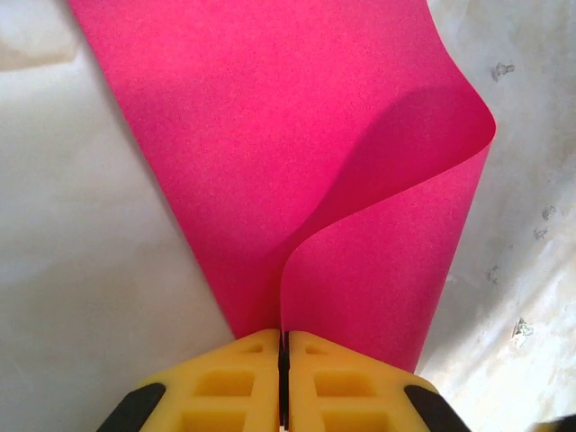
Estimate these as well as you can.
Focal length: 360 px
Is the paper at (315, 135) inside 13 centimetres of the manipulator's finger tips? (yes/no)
Yes.

